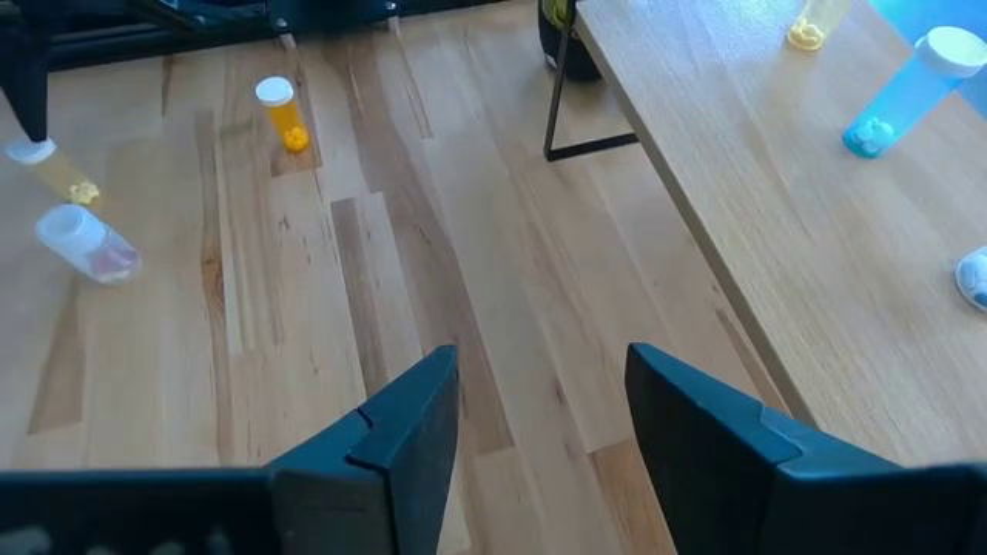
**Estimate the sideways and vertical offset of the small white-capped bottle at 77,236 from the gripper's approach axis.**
left by 28.9 centimetres, down by 3.2 centimetres

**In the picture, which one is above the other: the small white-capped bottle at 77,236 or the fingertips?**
the small white-capped bottle at 77,236

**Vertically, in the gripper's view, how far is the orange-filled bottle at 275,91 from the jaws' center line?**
up by 5.6 centimetres

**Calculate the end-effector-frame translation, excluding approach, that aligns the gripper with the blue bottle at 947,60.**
right by 18.2 centimetres, up by 6.9 centimetres

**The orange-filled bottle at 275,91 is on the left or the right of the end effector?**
left

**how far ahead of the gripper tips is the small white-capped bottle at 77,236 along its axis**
about 21.5 centimetres

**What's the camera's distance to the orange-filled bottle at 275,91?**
about 38.7 centimetres

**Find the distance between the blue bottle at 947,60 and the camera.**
about 21.6 centimetres

